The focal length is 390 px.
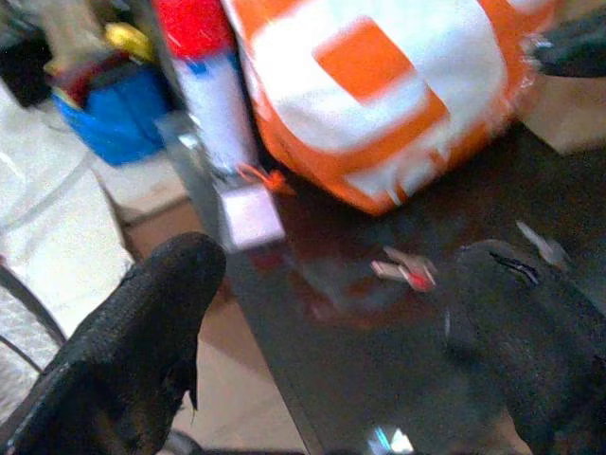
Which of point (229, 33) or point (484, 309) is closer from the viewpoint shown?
point (484, 309)

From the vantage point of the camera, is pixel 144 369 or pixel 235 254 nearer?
pixel 144 369

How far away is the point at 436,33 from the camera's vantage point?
0.933 ft

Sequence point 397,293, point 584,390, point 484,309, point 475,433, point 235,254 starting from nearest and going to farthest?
1. point 584,390
2. point 484,309
3. point 475,433
4. point 397,293
5. point 235,254

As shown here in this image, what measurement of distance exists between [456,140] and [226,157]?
0.813 ft

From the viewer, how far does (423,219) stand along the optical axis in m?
0.37

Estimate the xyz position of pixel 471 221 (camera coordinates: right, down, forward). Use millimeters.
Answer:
(156, -8, 358)

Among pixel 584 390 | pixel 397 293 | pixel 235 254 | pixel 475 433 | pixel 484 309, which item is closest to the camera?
pixel 584 390

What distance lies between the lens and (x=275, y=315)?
328 millimetres

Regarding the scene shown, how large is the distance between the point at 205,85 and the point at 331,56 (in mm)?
151

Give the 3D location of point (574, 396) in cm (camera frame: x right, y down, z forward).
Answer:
(4.4, 2.7, 6.2)

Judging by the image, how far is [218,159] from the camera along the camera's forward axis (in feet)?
1.47

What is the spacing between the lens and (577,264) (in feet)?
1.04

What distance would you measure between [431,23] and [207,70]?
203mm

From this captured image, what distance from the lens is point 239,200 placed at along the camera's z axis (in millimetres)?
420

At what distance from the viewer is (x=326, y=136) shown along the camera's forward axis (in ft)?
1.07

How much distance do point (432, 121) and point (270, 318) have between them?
22.0 centimetres

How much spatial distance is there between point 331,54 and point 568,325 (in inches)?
10.17

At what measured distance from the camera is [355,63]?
283 millimetres

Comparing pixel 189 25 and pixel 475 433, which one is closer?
pixel 475 433

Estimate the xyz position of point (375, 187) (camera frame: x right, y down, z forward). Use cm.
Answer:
(6.7, -4.0, 36.4)

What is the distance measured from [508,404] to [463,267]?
1.24 inches

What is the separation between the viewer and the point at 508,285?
78mm
